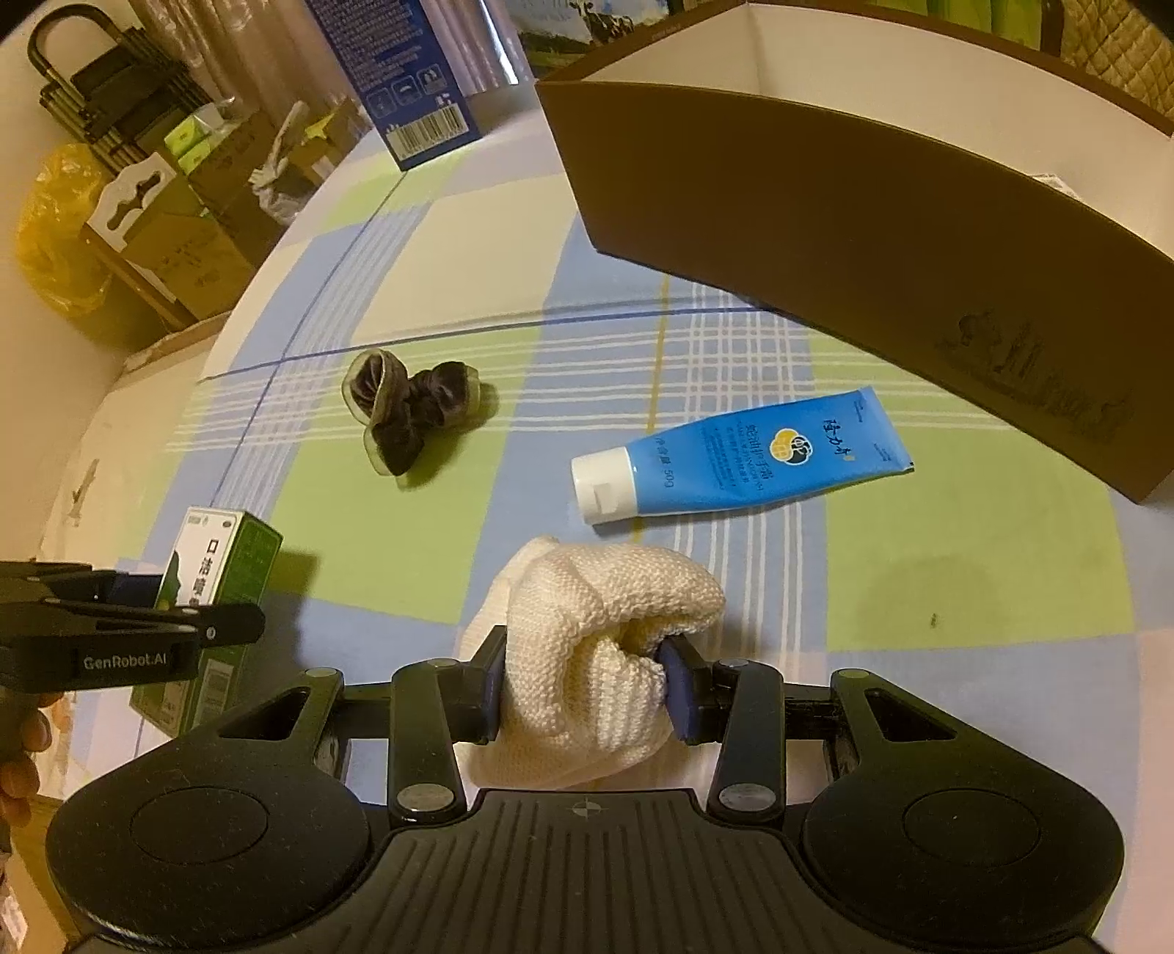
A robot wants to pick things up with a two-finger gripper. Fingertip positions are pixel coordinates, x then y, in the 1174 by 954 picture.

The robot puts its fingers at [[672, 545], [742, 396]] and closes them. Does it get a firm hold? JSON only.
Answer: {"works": true}

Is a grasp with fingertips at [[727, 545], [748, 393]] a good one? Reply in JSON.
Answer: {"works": true}

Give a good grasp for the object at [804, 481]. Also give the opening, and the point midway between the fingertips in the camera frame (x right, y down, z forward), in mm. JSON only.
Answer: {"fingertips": [[708, 408], [753, 534]], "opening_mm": 63, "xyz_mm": [58, -17, 219]}

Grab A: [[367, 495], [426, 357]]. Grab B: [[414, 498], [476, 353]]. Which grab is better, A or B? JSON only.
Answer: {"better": "A", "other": "misses"}

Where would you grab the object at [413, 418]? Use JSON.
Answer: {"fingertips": [[389, 490], [443, 354]]}

